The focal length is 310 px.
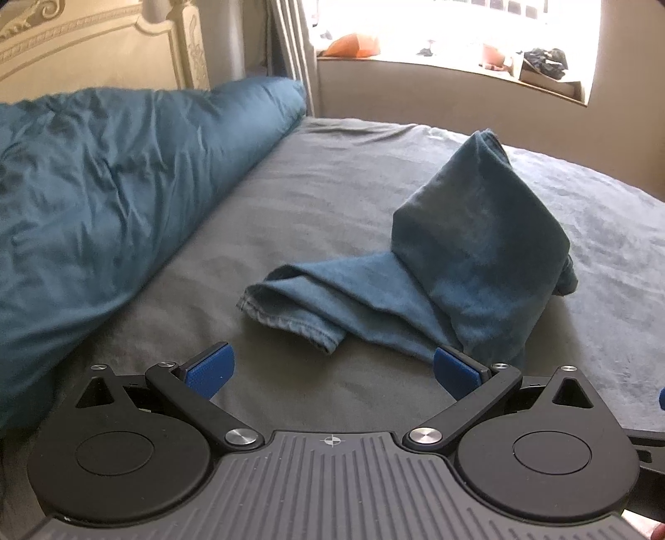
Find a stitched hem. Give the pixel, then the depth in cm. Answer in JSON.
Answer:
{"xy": [287, 320], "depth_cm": 32.6}

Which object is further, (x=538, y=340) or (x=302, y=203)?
(x=302, y=203)

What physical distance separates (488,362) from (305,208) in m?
0.38

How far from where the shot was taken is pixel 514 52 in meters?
1.18

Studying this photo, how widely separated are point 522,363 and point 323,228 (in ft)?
1.12

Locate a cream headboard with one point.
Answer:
(96, 42)

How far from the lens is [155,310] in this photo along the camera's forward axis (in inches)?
14.61

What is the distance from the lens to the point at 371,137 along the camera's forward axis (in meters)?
0.75

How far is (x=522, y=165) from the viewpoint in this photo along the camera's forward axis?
0.66 metres

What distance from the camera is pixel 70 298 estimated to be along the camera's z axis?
0.28 meters

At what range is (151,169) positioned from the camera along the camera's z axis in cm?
42.1

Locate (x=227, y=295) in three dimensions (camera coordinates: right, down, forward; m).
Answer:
(-0.137, 0.030, 0.388)

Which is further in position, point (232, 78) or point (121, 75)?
point (232, 78)

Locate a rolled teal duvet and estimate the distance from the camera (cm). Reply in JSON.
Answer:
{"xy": [104, 199], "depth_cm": 35.2}

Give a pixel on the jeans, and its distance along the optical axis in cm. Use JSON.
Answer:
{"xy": [457, 249], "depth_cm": 35.0}

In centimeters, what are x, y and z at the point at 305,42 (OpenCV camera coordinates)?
(-13.3, -107.9, 116.2)

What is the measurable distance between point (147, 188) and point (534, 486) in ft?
1.71

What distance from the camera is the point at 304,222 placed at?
1.619ft

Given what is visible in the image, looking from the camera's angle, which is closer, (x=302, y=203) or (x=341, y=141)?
(x=302, y=203)

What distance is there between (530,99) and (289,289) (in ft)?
4.91

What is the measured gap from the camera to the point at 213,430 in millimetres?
62
